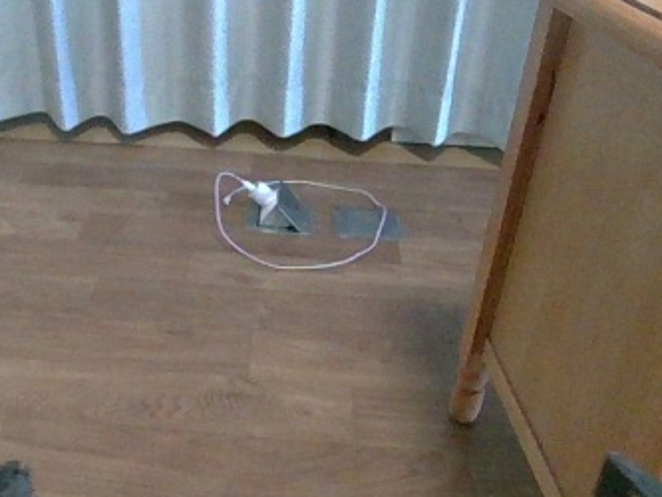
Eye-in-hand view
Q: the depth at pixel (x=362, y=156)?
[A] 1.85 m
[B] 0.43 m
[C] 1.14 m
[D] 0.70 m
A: [A] 1.85 m
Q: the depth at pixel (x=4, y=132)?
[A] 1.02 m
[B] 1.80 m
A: [B] 1.80 m
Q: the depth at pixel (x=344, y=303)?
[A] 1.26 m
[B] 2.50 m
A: [A] 1.26 m
